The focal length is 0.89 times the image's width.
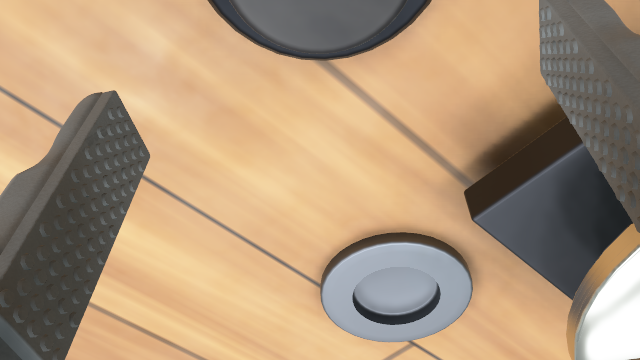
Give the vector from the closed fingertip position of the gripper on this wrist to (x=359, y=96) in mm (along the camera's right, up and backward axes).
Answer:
(17, 14, -118)

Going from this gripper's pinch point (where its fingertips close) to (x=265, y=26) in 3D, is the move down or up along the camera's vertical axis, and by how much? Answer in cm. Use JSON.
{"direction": "up", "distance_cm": 2.9}

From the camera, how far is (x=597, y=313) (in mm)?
215

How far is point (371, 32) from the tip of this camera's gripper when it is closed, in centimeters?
6.6

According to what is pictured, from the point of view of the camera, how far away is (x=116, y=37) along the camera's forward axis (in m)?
0.246

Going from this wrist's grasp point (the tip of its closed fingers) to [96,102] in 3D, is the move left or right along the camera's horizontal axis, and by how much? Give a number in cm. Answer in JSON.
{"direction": "left", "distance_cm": 5.7}

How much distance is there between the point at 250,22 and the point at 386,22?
4.8 centimetres

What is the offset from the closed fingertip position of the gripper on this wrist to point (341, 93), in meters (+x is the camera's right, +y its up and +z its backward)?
(0.009, 0.015, -0.118)

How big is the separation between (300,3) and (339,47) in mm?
21

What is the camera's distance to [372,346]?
14.93 inches

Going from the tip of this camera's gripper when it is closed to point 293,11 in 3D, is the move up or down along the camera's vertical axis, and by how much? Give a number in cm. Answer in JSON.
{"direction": "up", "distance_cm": 3.3}

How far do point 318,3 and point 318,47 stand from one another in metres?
0.016

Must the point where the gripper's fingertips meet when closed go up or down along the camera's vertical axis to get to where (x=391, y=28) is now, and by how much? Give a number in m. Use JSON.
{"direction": "up", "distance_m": 0.036}

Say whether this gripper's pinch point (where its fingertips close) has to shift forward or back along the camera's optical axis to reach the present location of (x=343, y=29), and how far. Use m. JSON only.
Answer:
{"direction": "forward", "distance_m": 0.056}

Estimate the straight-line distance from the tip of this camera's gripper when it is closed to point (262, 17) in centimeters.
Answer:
6.6

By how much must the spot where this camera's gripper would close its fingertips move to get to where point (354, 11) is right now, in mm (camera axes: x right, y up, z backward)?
(11, 33, -52)

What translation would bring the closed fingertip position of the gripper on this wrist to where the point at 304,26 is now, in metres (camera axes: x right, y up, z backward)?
(-0.007, 0.029, -0.056)

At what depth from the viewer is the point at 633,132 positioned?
89mm

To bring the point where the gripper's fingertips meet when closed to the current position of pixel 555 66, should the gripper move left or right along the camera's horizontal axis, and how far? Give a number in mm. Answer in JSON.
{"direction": "right", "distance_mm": 51}

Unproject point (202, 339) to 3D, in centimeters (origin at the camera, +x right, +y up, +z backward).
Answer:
(-7.8, -10.5, -37.6)
